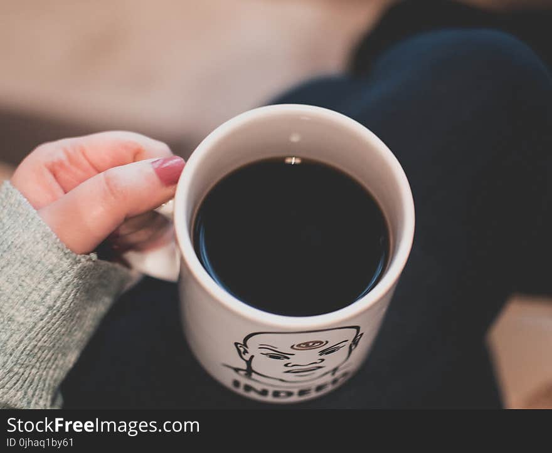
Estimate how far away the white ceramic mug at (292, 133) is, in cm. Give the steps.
Endpoints: (367, 128), (210, 374)
Physical span: about 9.5 cm
Apparent span = sqrt((367 - 210)^2 + (374 - 128)^2) = 292 px
Focal length: about 920 px
Distance = focal length * physical span / apparent span = 920 * 9.5 / 292 = 29.9 cm
